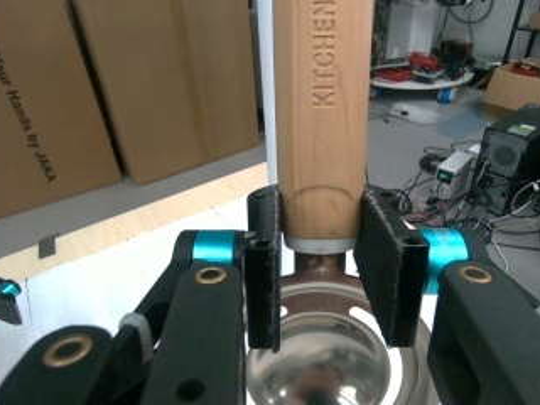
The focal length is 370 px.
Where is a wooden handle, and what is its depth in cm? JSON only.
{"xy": [323, 27], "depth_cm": 8.8}
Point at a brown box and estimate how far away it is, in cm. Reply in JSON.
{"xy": [169, 46], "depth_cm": 161.3}
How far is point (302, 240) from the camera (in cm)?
10.6
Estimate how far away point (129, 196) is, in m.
1.757
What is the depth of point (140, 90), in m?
1.624
